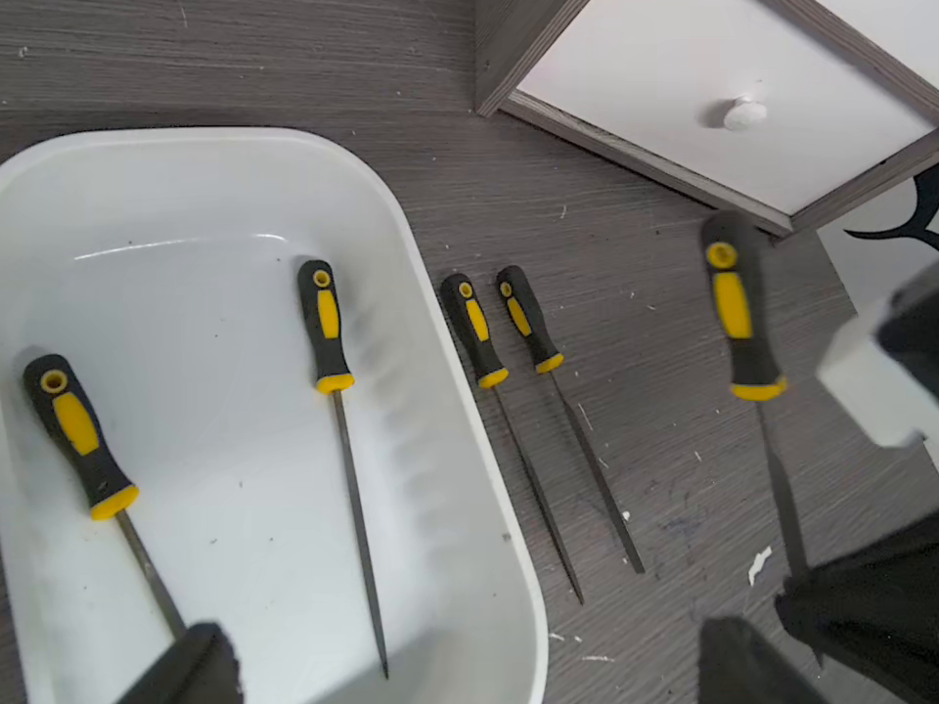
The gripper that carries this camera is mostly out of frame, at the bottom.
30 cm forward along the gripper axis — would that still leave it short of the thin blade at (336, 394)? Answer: no
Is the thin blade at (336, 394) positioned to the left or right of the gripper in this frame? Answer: Easy: left.
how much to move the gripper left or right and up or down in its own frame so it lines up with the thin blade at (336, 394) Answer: It's 5.5 cm to the left and 9.1 cm down.
